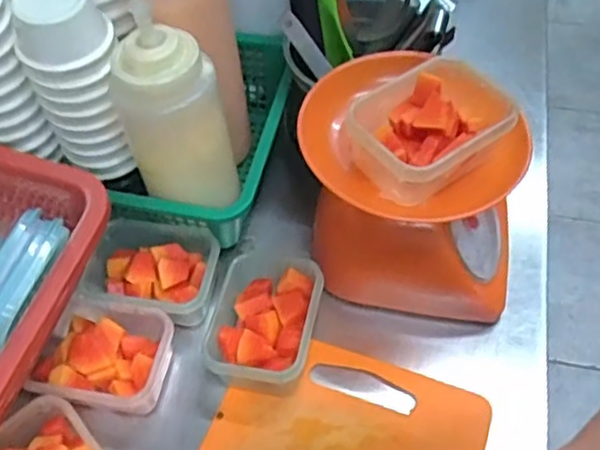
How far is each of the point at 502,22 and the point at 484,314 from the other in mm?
410

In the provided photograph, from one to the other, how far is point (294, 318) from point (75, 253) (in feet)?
0.62

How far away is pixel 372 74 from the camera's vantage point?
508 millimetres

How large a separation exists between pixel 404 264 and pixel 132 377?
23.2cm

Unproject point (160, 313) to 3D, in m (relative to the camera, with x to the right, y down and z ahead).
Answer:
(-0.111, 0.070, 0.519)

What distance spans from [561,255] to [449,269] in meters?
1.12

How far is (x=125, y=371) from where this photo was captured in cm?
51.5

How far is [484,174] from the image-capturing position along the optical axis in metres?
0.47

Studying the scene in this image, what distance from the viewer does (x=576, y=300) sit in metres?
1.46

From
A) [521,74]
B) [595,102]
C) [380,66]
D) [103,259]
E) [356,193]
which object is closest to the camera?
[356,193]

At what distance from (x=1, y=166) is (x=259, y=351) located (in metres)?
0.23

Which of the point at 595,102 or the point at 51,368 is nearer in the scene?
the point at 51,368

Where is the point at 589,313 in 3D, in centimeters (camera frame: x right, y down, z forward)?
(64.3, 19.8, 144.8)

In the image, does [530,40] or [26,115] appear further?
[530,40]

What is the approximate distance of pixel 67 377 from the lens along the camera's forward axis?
0.49 meters

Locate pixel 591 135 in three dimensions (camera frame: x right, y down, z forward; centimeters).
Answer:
(75.8, -23.4, 169.7)

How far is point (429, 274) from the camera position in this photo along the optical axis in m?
0.51

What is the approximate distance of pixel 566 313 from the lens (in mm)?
1443

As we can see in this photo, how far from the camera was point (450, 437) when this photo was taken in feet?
1.61

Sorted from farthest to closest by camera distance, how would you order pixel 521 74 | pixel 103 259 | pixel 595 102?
pixel 595 102 → pixel 521 74 → pixel 103 259

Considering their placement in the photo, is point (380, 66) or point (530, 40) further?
point (530, 40)

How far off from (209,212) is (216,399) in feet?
0.50

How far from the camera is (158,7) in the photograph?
500mm
